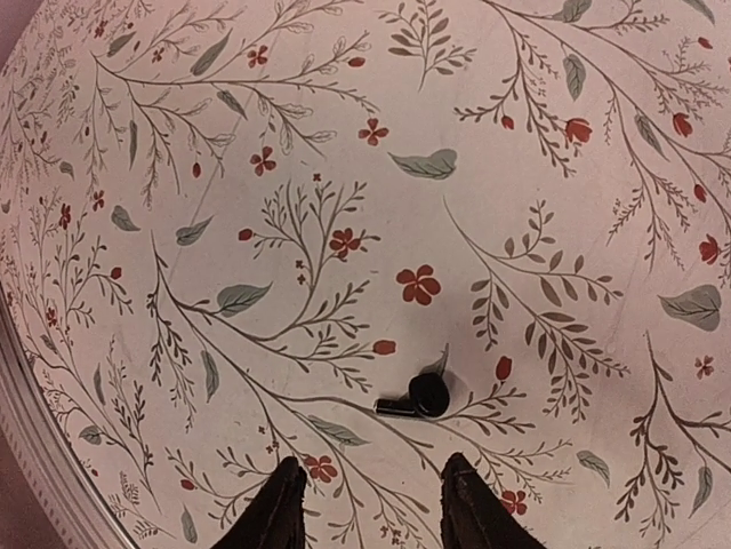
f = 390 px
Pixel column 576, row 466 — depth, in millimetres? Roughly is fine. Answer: 133 mm
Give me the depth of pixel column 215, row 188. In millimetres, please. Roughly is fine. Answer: 183 mm
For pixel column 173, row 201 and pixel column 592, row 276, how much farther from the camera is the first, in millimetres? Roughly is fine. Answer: 56 mm
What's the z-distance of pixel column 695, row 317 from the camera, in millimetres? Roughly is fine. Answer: 121 mm
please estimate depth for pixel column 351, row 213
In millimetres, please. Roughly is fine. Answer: 163 mm
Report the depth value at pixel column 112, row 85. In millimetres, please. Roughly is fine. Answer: 216 mm
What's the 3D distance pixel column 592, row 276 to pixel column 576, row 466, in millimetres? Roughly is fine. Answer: 80 mm
